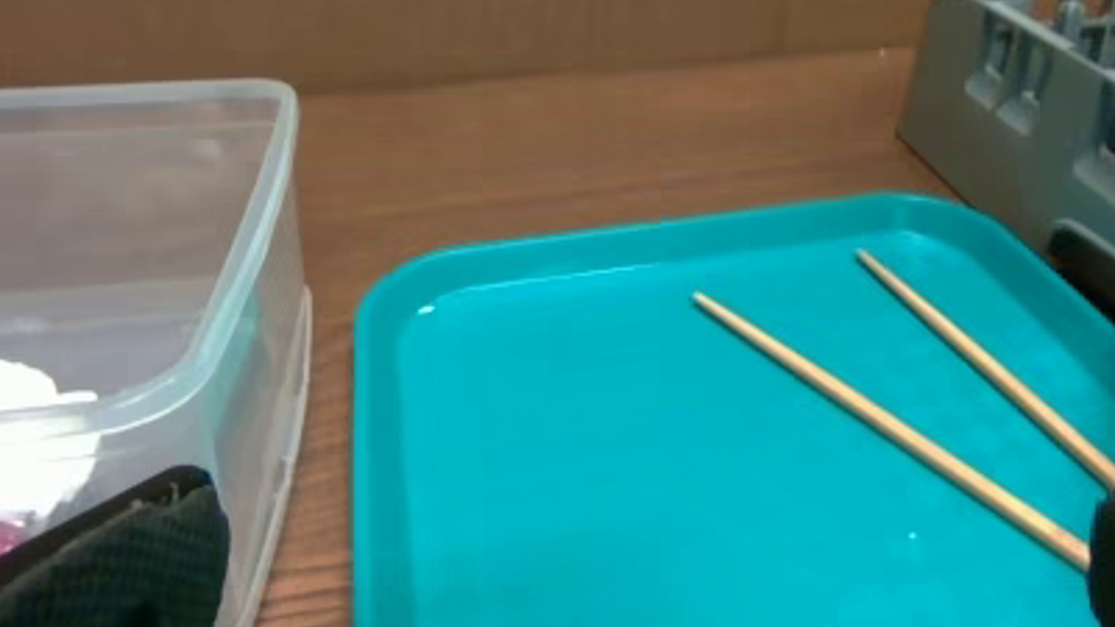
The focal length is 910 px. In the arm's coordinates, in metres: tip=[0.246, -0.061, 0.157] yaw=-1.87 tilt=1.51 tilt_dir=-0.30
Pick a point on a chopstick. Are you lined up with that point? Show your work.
Chopstick: at (812, 374)
Going straight down, the gripper lands: below the image
Offset right in the image ~ 0.068 m
Offset up in the image ~ 0.216 m
Image right, in the arm's axes = (cos(yaw), sin(yaw)) = (cos(-1.87), sin(-1.87)) = (-0.295, -0.956)
Image up, in the arm's axes = (-sin(yaw), cos(yaw)) = (0.956, -0.295)
Move = offset right * image right + offset up * image up = 0.068 * (-0.295, -0.956) + 0.216 * (0.956, -0.295) = (0.186, -0.129) m
Target = tip + move = (0.246, -0.061) + (0.186, -0.129) = (0.432, -0.190) m
Distance to move = sqrt(0.186**2 + (-0.129)**2) = 0.226 m
Lined up (within 0.02 m)? 0.226 >= 0.02, so no
